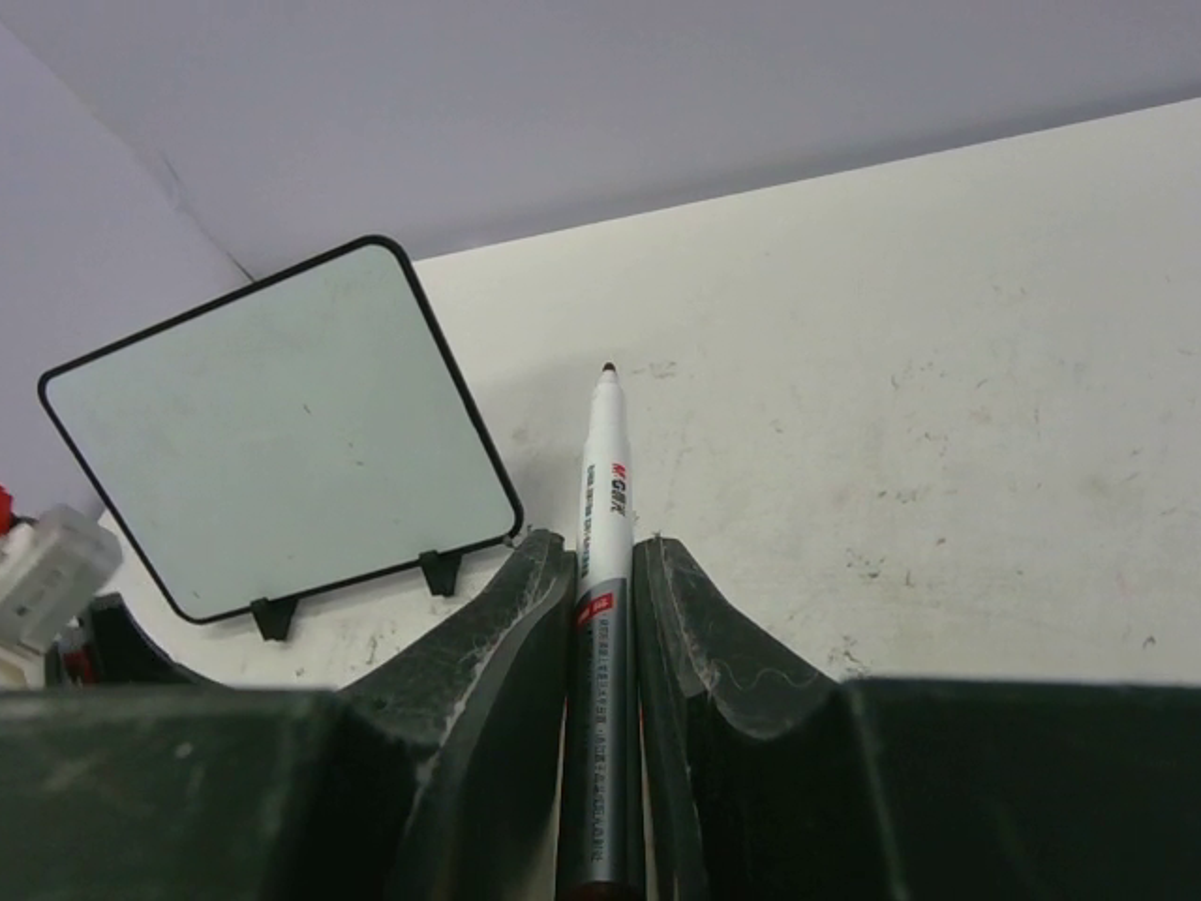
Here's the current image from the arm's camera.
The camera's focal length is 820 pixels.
Looking at a transparency of this image from the side where it reads correctly, is the whiteboard at (274, 430) to the right or left?
left
After spinning the image half a turn, is the whiteboard at (274, 430) on the left-hand side?
no
